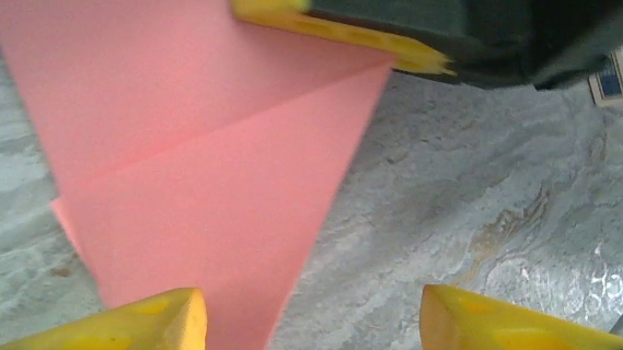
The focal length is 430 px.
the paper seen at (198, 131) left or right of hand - Left
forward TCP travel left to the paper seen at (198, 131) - 4.8 centimetres
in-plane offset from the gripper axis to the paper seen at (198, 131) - 3.3 centimetres left, 2.1 centimetres up
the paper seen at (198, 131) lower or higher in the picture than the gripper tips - Higher
